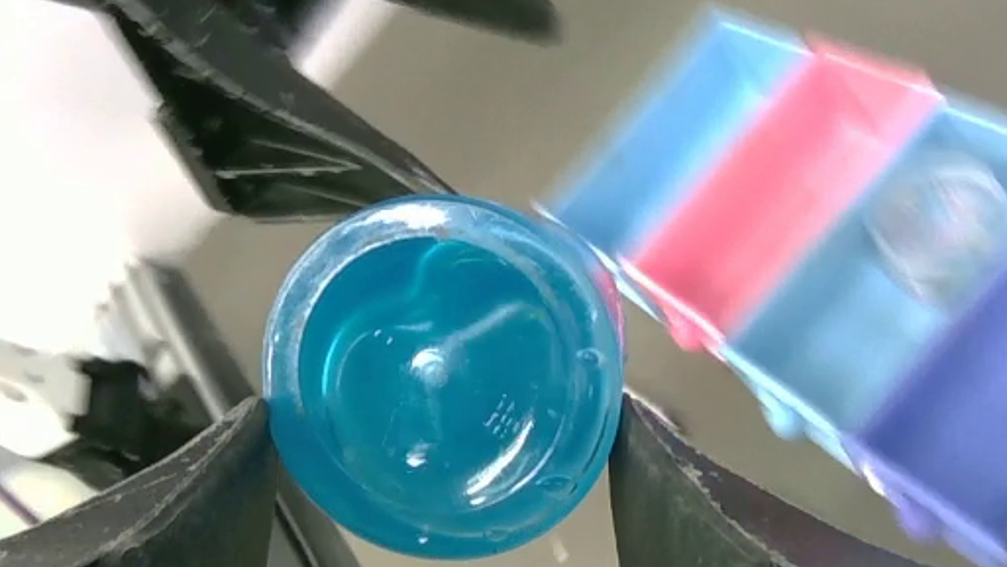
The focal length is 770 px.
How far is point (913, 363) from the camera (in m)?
0.342
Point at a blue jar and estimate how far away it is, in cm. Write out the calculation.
Pixel: (442, 352)
Edge pixels: (442, 197), (442, 558)
Apparent size = 558 − 197 = 361 px
Real size ≈ 6.4 cm
Depth = focal length × real size / apparent size = 770 × 6.4 / 361 = 13.7 cm
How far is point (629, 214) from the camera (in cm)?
52.9
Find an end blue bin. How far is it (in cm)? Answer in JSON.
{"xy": [984, 440], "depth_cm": 37.4}
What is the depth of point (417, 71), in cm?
74.3
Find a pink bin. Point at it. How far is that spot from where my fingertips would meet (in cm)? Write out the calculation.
Where the fingertips would meet: at (447, 415), depth ≈ 14.9 cm
Pink bin: at (835, 126), depth ≈ 47.1 cm
Ahead = object depth − fingertip depth = 47.1 − 14.9 = 32.2 cm
Right of the fingertips ≈ 23.1 cm
Down from the fingertips ≈ -13.4 cm
Straight-line distance = √(ahead² + right² + down²) = √(32.2² + 23.1² + (-13.4)²) = 41.8 cm
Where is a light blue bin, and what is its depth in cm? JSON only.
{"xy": [835, 338], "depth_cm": 43.1}
